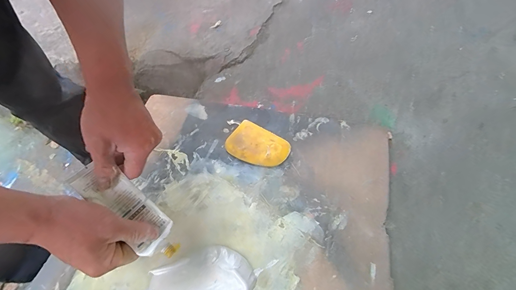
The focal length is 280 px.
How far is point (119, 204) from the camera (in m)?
0.317
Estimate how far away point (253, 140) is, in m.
0.453
